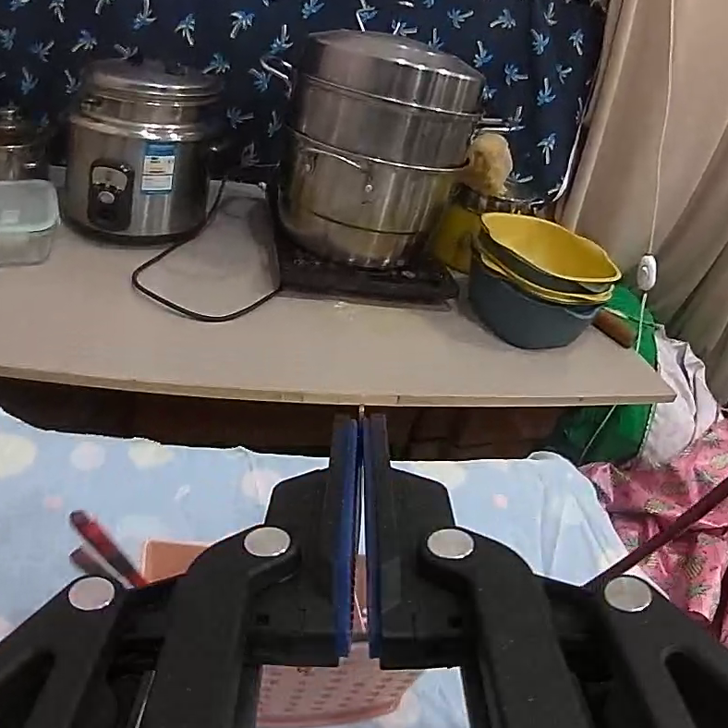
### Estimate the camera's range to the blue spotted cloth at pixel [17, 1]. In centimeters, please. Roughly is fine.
83 centimeters

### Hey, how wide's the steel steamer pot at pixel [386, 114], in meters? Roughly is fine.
0.26 meters

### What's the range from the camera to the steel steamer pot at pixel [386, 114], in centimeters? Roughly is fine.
72 centimeters

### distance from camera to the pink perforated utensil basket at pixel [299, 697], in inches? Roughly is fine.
11 inches

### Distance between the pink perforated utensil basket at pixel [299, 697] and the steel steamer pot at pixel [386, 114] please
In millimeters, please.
653 millimeters

